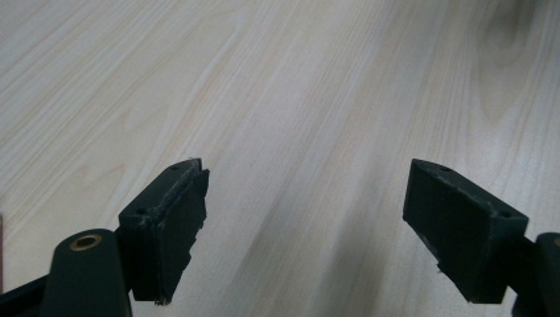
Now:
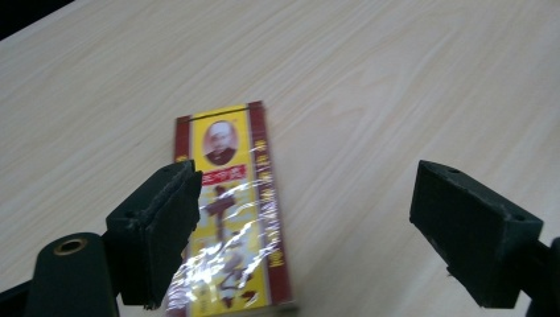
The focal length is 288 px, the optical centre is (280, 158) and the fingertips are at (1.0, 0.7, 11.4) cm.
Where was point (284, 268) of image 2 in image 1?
out of view
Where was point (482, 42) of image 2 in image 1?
[267, 41]
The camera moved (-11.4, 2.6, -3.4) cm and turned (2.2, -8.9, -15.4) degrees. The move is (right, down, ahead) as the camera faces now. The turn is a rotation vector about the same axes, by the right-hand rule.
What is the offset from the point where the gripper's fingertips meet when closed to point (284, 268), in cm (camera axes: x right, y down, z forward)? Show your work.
In image 1: out of view, so can't triangulate
Estimated depth ~ 13.5 cm
Right of the camera = (x - centre x) * depth / focal length = (284 - 280) * 13.5 / 288 = 0.2 cm
Down from the camera = (y - centre y) * depth / focal length = (268 - 158) * 13.5 / 288 = 5.2 cm
Offset = (right, down, depth) - fingertips = (0.2, 5.2, 13.5) - (1.0, 0.7, 11.4) = (-0.8, 4.5, 2.1) cm
Is that point where the fingertips would close? no
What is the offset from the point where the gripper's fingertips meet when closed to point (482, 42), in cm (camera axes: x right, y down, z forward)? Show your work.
In image 1: (267, 41)
Lens distortion: small
With the camera's turn undone = (267, 41) rotated by (-2.2, 8.9, 15.4) degrees = (341, 59)
Shift in x = 341 - 482 = -141 px
Pixels from centre = 341 - 280 = 61 px
Depth = (focal length * move right - pixels from centre * move ahead) / shift = (288 * (-11.4) - 61 * (-3.4)) / (-141) = (-3283.2 - (-207.4)) / (-141) = -3075.8 / (-141) = 21.8 cm
Right of the camera ~ 15.5 cm
Down from the camera ~ -8.9 cm
Offset = (right, down, depth) - fingertips = (15.5, -8.9, 21.8) - (1.0, 0.7, 11.4) = (14.5, -9.6, 10.4) cm
Is that point where the fingertips would close? no
